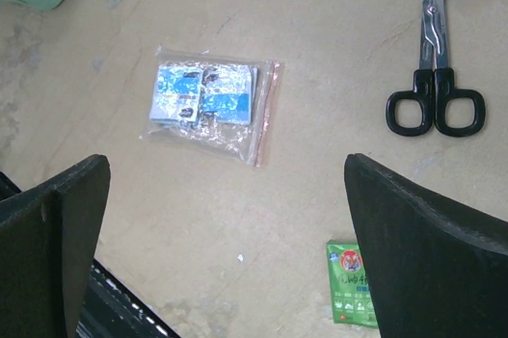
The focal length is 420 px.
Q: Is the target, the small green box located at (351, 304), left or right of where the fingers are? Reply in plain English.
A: Confirmed: right.
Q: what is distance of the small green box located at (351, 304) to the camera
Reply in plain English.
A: Around 291 mm.
